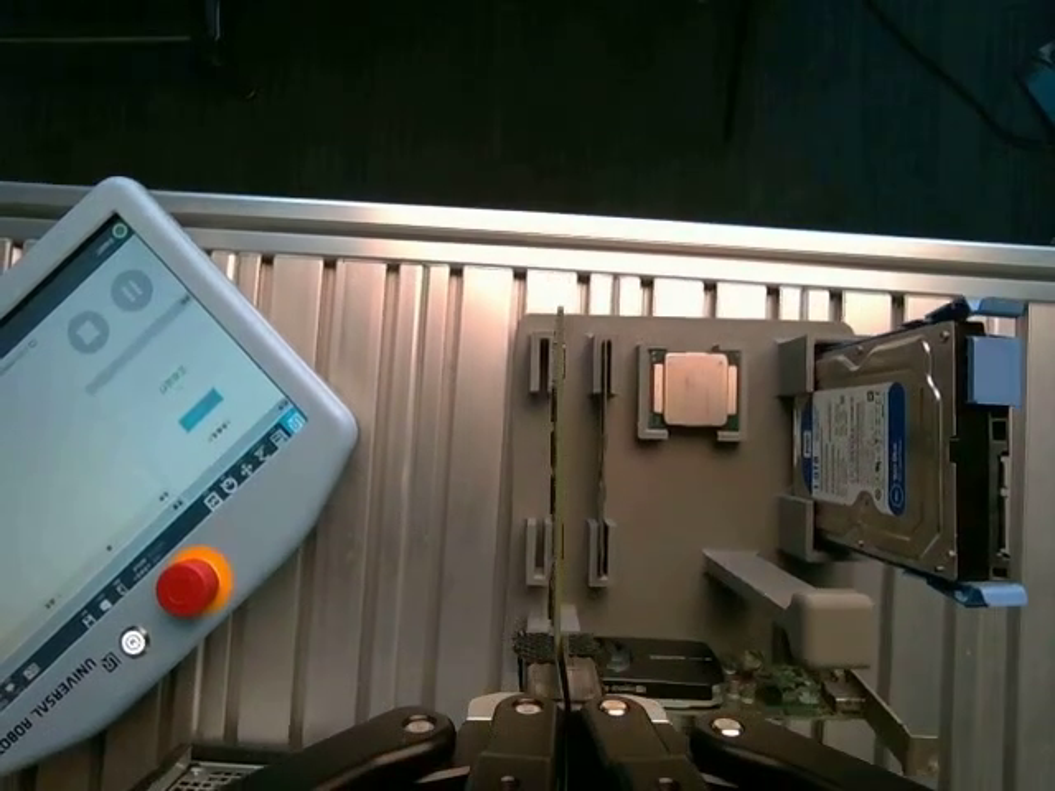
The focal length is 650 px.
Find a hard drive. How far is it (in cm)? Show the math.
Location: (899, 429)
Endpoints: (900, 564), (905, 329)
Span in the image = sqrt((905 - 900)^2 + (564 - 329)^2) = 235 px
Actual span ≈ 10.3 cm
Depth = focal length * actual span / span in the image = 650 * 10.3 / 235 = 28.5 cm
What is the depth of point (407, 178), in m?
1.258
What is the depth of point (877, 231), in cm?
128.0
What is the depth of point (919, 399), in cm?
26.8
